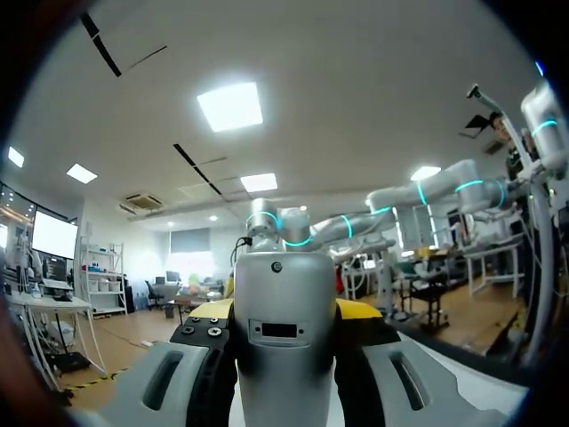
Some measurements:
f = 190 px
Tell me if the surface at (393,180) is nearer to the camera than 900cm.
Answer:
yes
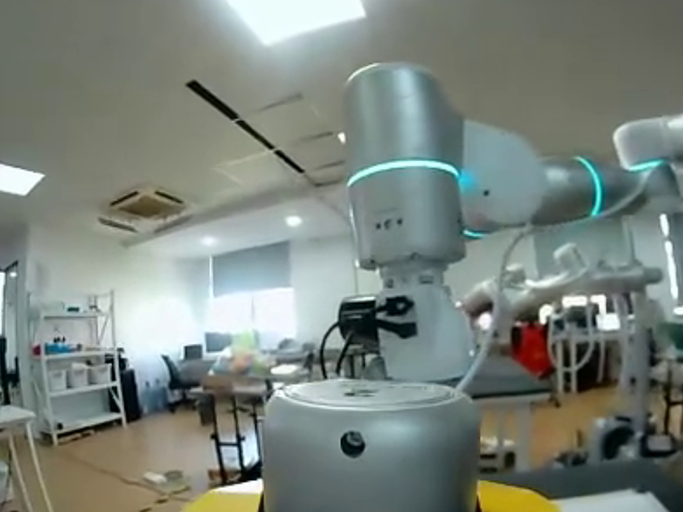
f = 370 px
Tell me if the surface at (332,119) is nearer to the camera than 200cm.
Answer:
no
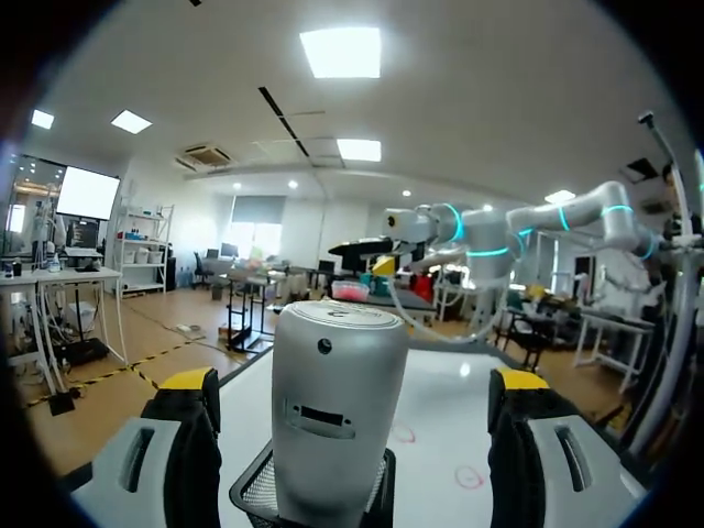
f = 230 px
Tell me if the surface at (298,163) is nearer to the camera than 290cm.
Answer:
no
